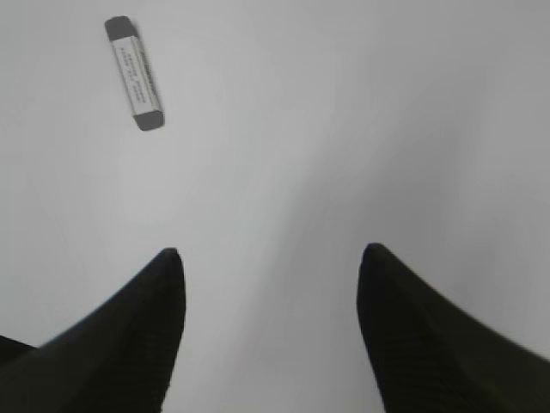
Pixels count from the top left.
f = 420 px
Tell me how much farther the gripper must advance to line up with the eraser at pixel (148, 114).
5.9 in

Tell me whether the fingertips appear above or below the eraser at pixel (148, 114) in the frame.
Below

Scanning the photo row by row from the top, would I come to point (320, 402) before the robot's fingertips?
No

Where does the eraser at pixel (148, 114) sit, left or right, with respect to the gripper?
Left

